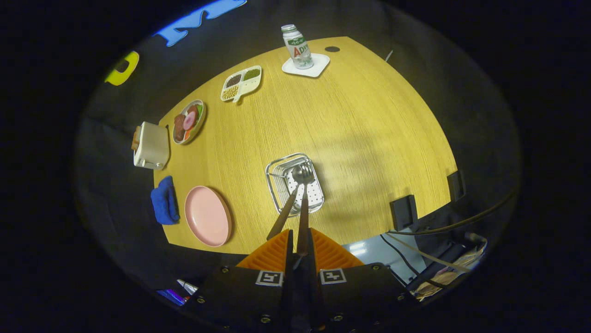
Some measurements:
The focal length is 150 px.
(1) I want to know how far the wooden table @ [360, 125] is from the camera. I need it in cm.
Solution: ~30.3 centimeters
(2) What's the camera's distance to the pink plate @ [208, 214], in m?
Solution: ~0.371 meters
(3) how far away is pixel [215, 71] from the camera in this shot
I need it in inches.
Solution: ~18.2 inches
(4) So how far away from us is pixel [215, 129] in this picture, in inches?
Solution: ~16.7 inches
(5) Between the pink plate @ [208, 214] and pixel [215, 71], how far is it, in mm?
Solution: ~687 millimeters
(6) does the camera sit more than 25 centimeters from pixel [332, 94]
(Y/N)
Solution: Y
